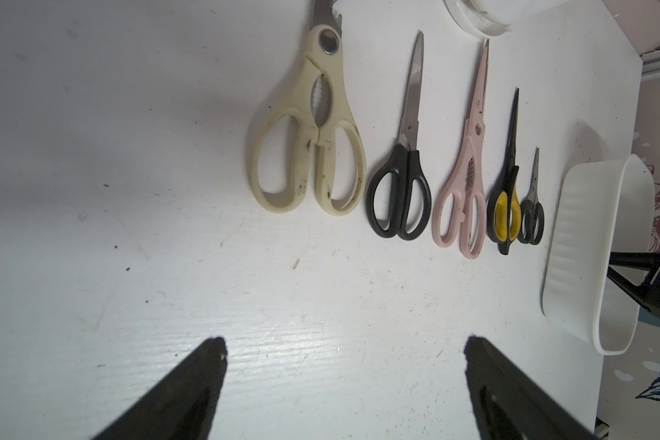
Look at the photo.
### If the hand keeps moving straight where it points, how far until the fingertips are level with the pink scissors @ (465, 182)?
19.0 centimetres

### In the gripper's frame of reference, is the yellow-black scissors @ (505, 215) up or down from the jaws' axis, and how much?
6.3 centimetres down

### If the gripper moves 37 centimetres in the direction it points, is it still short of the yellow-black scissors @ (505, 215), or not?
no

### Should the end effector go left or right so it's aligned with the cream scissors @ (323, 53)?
left

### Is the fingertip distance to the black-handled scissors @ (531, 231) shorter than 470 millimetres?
yes

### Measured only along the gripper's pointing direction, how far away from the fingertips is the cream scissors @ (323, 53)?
13.8 centimetres

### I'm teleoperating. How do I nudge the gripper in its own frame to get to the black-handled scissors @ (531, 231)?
23.6 centimetres right, 10.1 centimetres down and 22.3 centimetres forward

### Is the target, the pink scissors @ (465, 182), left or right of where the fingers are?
right

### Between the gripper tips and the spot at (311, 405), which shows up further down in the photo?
the spot at (311, 405)

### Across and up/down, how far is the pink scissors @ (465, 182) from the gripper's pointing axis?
12.3 centimetres right and 2.2 centimetres down

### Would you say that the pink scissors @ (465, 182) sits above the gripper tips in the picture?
yes

